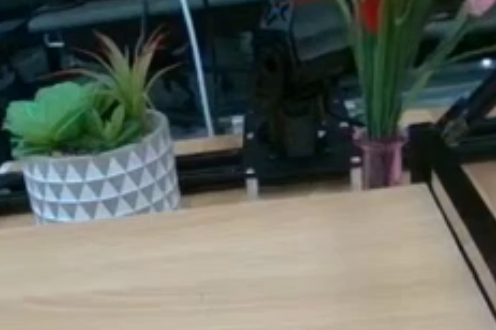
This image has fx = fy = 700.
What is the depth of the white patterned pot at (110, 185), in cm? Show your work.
True size ≈ 12.7 cm
Edge pixels: (28, 190), (175, 157)
Size in the image = sqrt((175 - 28)^2 + (190 - 157)^2) = 151 px
Distance from the camera = focal length * true size / size in the image = 700 * 12.7 / 151 = 58.9 cm
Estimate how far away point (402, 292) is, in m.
0.278
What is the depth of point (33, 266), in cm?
35.2
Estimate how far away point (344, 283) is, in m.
0.292
